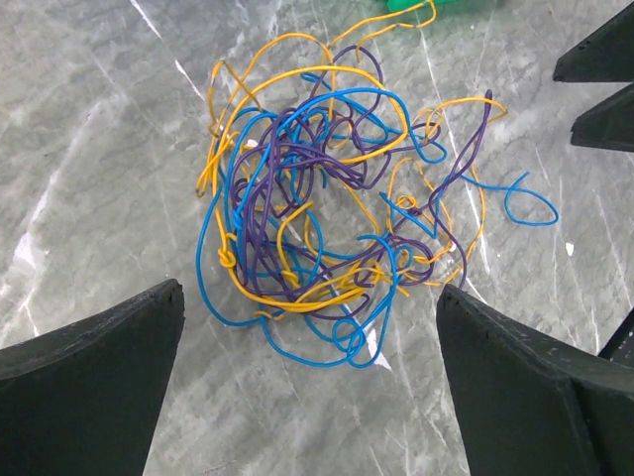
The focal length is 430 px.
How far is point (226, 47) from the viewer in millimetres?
248

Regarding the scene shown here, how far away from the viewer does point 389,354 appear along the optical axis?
0.249m

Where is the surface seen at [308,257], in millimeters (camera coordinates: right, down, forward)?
(-4, 11, 241)

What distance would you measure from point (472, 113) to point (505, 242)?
95 mm

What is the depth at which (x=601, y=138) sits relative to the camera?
17.3cm

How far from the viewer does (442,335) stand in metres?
0.141

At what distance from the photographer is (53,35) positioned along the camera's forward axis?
218 mm

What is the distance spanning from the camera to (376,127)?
274 millimetres

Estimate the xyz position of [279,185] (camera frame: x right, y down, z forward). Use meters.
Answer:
(-0.020, -0.029, 0.240)

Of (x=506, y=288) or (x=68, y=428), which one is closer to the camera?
(x=68, y=428)

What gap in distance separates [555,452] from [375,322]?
0.180 meters

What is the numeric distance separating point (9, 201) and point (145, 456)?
0.477 feet

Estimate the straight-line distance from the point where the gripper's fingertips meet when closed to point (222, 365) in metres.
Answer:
0.094

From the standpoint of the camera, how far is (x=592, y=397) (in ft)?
0.199

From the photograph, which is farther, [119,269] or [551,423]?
[119,269]

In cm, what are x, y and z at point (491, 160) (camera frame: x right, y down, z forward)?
(12.5, -5.6, 30.2)

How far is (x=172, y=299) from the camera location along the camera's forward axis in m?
0.137

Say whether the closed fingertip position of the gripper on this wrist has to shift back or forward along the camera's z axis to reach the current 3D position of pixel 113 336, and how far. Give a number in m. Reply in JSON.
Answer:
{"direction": "back", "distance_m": 0.049}

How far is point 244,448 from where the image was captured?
21.4 centimetres

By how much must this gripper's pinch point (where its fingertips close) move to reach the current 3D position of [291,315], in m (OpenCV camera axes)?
(-0.011, 0.024, 0.085)

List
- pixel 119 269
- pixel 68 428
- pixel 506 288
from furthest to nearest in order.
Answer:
1. pixel 506 288
2. pixel 119 269
3. pixel 68 428

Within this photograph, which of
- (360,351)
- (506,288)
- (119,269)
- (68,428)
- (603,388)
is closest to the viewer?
(603,388)

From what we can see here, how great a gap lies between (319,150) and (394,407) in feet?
0.505

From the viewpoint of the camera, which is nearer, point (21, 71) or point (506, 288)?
point (21, 71)

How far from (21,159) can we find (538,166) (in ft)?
1.074

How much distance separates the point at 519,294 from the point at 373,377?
0.123m

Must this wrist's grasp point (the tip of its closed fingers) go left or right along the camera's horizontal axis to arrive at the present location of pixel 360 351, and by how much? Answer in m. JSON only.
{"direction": "right", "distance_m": 0.027}
